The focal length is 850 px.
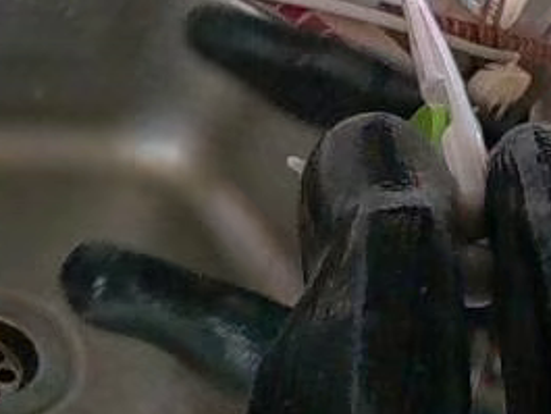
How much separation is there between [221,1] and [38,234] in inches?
7.09

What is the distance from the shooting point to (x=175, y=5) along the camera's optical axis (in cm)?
53.3

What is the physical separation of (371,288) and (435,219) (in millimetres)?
14

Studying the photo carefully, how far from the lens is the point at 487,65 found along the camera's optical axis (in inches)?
30.96

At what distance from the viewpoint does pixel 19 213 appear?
1.708 ft

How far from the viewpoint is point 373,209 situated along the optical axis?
81 mm

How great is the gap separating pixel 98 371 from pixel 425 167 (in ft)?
1.310

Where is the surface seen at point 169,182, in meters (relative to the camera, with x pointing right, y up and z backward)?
(-0.070, 0.018, -0.595)

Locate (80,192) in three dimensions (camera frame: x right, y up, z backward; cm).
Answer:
(-12.1, 1.1, -55.8)

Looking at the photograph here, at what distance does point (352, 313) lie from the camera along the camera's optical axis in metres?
0.068

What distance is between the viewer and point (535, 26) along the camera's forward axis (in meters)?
0.834

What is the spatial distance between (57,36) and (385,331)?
476mm

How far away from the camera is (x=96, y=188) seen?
0.568 m

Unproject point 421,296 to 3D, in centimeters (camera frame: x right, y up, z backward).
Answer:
(1.2, -0.7, -6.9)

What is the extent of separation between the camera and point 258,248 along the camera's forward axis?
57.1 cm

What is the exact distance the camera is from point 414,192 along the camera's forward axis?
8.6 centimetres
